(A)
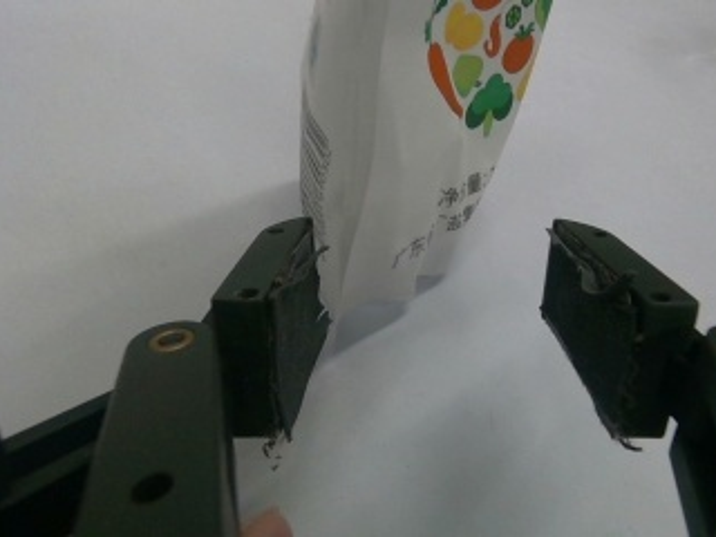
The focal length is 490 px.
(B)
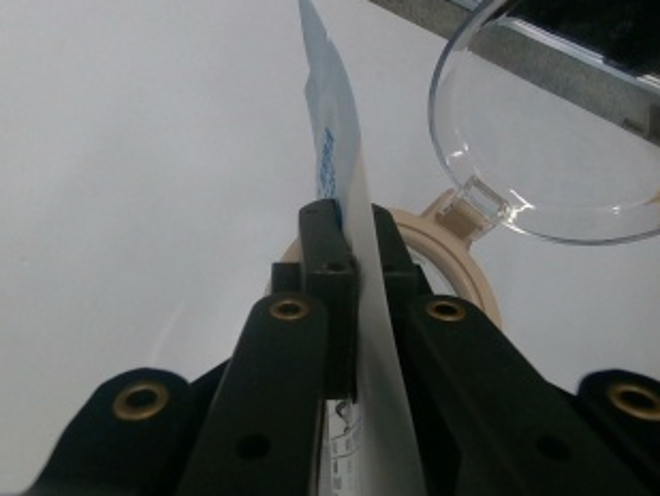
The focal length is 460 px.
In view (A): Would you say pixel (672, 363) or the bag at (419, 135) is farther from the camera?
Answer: The bag at (419, 135).
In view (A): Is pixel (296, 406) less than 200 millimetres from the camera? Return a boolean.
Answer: True
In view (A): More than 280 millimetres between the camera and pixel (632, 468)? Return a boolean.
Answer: False
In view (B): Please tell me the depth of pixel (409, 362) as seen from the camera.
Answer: Roughly 76 millimetres.
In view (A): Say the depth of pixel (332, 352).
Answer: Roughly 120 millimetres.
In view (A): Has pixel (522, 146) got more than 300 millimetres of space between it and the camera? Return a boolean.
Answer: False
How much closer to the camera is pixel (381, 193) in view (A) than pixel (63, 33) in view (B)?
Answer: 165 millimetres.
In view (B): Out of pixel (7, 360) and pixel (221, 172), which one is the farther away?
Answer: Pixel (221, 172).
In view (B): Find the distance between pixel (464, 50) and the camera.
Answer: Roughly 131 millimetres.
